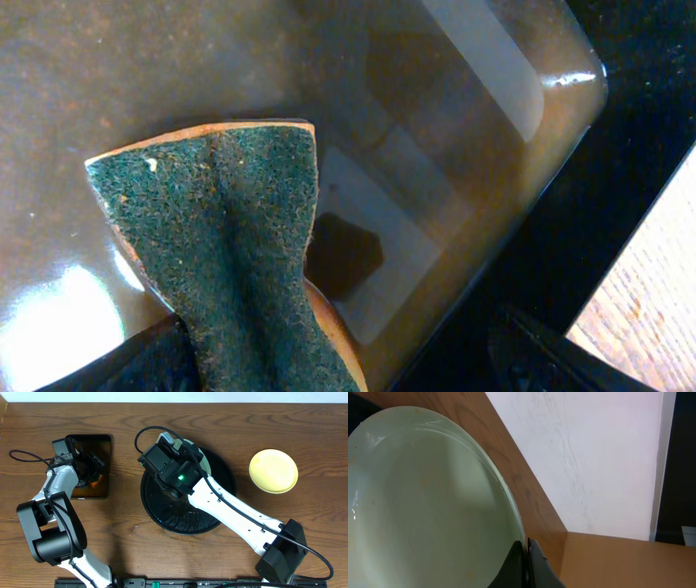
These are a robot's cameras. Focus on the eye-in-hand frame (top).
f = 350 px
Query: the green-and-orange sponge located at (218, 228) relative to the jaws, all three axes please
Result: 30 mm to the left, then 30 mm up, then 1 mm back
